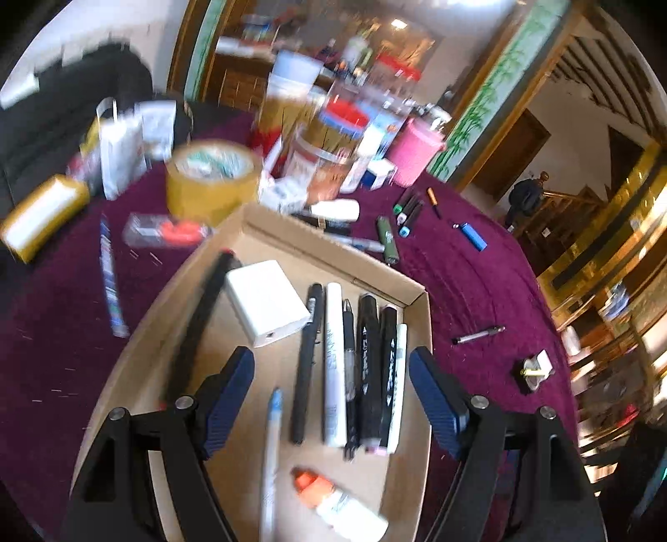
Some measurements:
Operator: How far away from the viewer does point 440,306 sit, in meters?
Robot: 0.313 m
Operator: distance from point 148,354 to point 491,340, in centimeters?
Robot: 40.6 cm
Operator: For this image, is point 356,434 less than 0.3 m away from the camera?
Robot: Yes
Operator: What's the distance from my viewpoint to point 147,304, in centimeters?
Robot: 16.8 cm
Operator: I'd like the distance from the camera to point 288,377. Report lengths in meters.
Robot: 0.182 m
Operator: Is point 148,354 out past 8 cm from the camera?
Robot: Yes
